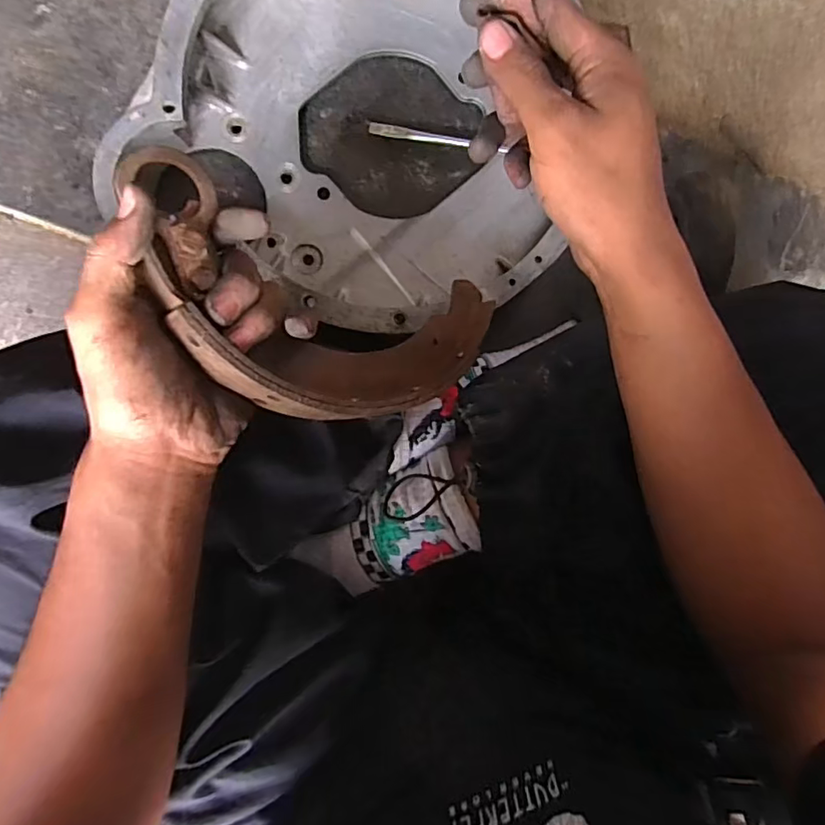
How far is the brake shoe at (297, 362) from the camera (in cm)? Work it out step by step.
Edges: (113, 181), (481, 346)
Real span across the view: about 23.9 cm
Span in pixels = sqrt((481 - 113)^2 + (346 - 181)^2) = 403 px
Focal length: about 550 px
Depth = focal length * real span / span in pixels = 550 * 23.9 / 403 = 32.6 cm
